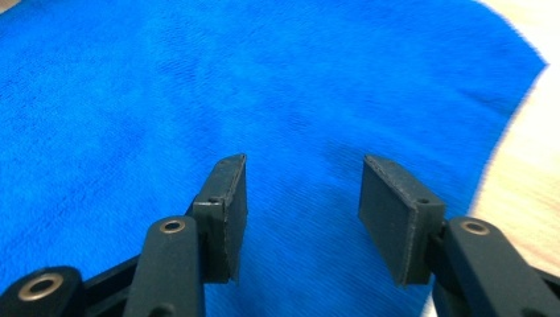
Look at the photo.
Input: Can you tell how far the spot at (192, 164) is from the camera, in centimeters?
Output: 14.0 centimeters
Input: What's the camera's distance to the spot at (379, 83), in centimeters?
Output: 15.4 centimeters
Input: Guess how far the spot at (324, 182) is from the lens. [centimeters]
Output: 13.2 centimeters
